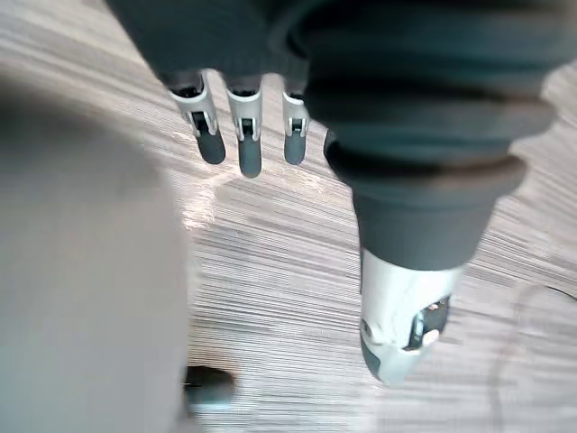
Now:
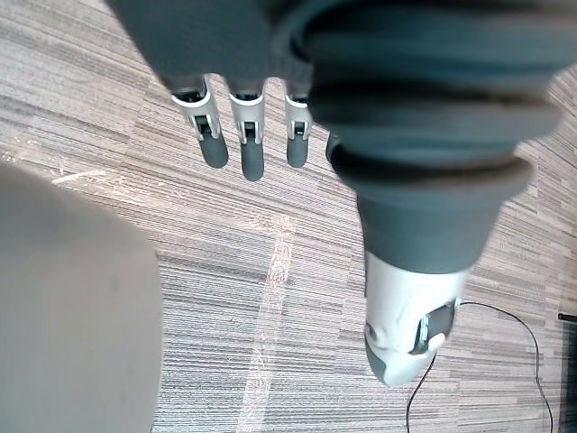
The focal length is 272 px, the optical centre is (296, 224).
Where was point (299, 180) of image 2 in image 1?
hidden
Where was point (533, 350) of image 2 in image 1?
out of view
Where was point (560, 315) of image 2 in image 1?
out of view
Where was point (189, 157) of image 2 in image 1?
hidden
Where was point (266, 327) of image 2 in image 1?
hidden
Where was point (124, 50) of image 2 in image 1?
hidden
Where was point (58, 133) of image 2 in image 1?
hidden
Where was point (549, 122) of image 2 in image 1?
on the gripper
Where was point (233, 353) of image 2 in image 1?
hidden
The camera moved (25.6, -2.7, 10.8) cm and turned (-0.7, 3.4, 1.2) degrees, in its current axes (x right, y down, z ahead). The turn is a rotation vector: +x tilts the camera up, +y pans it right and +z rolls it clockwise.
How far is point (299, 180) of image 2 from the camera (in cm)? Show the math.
Match in image 1: hidden, so can't triangulate
Depth: about 64.3 cm
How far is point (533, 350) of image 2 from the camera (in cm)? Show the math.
Match in image 1: out of view, so can't triangulate
Depth: about 98.7 cm
